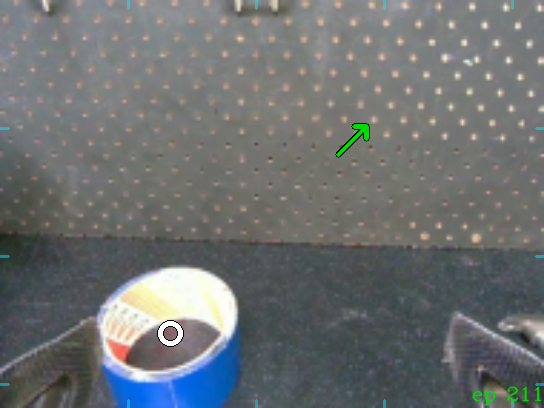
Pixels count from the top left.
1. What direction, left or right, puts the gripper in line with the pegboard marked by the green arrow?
Right
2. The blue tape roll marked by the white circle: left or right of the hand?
Left
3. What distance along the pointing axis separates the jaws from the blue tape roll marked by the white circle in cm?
Around 12.9cm
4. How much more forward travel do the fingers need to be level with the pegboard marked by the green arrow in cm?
Around 24.5cm
